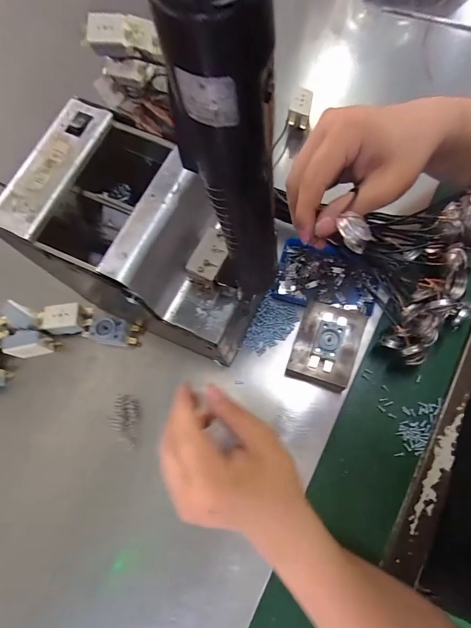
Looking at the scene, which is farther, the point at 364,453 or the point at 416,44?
the point at 416,44

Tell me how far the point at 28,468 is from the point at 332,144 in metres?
0.56

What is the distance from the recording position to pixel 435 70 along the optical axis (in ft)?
1.83

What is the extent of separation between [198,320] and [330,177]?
15.1cm

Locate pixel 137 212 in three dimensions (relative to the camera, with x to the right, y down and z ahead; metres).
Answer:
(-0.066, -0.066, 0.257)

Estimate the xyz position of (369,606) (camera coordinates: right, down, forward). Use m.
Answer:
(0.107, 0.235, 0.209)

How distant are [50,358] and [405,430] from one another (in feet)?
1.33

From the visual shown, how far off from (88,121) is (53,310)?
0.19 meters

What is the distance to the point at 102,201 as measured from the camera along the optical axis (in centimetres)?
28.8

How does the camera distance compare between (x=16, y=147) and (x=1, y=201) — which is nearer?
(x=1, y=201)

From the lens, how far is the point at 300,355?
32.0cm

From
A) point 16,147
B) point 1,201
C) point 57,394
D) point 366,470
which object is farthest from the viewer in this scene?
point 16,147

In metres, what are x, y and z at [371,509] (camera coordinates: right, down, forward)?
(0.145, 0.209, 0.296)

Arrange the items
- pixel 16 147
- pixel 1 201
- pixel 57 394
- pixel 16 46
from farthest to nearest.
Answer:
pixel 16 147 → pixel 16 46 → pixel 57 394 → pixel 1 201

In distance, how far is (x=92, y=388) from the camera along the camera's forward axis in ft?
1.22

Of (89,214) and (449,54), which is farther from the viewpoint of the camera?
(449,54)

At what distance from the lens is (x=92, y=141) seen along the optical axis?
0.29 meters

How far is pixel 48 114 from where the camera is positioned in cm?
56.0

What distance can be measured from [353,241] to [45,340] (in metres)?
0.33

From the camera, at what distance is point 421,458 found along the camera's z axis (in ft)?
1.00

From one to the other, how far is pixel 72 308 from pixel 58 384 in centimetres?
8.7

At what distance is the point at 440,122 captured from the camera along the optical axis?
27.0 centimetres

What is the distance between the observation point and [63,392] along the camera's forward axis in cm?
37.7
